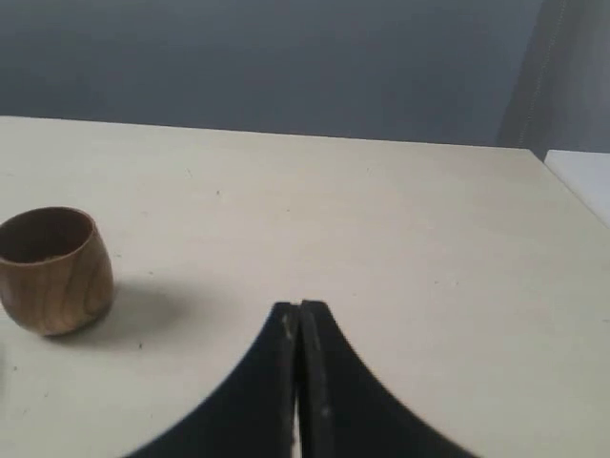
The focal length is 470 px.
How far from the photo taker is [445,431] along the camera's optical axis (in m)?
0.31

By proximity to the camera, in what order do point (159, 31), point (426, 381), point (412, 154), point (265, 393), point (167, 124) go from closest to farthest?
point (265, 393), point (426, 381), point (412, 154), point (159, 31), point (167, 124)

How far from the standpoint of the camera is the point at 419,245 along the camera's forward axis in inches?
18.96

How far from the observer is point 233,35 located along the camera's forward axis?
848mm

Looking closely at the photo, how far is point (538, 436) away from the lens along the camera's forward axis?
0.31 m

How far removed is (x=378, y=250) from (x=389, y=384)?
0.517 feet

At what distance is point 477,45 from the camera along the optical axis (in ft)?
2.92

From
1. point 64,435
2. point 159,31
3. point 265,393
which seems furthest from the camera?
point 159,31

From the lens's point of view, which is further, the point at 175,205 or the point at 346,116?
the point at 346,116

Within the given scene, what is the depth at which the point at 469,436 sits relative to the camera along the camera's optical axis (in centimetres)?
30.8

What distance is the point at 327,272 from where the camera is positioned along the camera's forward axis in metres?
0.43

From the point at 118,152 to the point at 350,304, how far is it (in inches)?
14.82

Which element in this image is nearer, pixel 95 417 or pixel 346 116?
pixel 95 417

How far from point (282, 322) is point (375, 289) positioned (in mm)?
329

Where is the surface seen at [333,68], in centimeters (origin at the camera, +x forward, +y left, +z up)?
(89.3, -5.5, 26.6)

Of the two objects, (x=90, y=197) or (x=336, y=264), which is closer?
(x=336, y=264)

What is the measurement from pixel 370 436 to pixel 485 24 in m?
0.94

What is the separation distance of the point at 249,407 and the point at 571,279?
46.9 cm

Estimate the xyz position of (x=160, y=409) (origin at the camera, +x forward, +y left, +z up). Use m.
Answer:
(0.306, 0.092, -0.130)

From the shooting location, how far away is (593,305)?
0.43 m

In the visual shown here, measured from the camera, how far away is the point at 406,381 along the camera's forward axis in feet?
1.11

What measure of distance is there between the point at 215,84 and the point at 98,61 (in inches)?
8.29

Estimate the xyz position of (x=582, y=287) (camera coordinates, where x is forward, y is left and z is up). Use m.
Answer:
(0.446, -0.262, -0.074)
